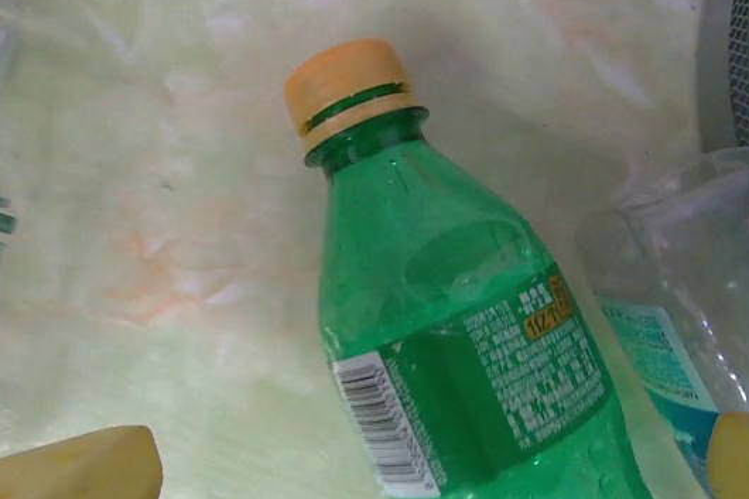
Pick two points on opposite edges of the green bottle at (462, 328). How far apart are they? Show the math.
Real span ≈ 5.2 cm
Edge pixels: (338, 384), (565, 284)
Apparent span = √((565 - 338)² + (384 - 284)²) = 248 px
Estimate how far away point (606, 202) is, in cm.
17.3
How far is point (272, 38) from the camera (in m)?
0.163
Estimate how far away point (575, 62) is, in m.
0.174
